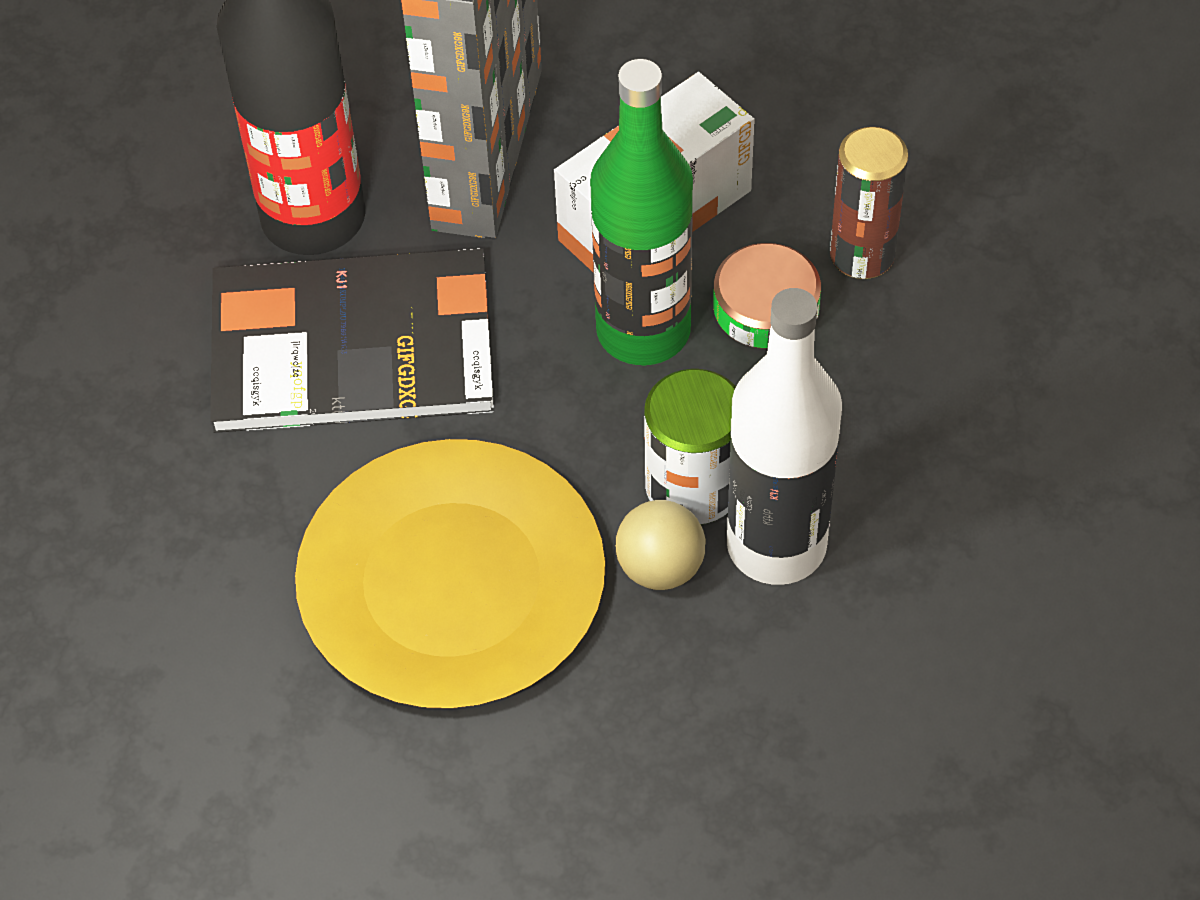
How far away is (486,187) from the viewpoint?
196.4cm

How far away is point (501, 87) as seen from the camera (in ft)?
6.38

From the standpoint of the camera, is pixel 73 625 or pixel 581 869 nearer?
pixel 581 869

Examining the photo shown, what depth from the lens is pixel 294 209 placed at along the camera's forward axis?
6.454 feet

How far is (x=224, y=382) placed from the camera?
1.93 metres

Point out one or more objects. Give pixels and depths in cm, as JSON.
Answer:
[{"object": "bottle", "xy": [642, 229], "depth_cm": 180.3}]

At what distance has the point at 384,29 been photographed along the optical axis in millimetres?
2150

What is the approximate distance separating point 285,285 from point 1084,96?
695mm

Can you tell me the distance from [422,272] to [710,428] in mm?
326

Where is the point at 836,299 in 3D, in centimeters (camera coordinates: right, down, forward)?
(19.1, -12.1, 198.1)

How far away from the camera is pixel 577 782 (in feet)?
5.76

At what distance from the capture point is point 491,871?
1720 millimetres

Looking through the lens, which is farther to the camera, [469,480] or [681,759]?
[469,480]

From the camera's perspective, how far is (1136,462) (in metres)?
1.89

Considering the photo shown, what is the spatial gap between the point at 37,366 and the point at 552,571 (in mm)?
459

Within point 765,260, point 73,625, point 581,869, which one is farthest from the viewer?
point 765,260

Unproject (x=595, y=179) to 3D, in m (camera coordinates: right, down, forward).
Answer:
(-0.003, -0.199, 1.805)

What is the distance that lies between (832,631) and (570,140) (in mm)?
513
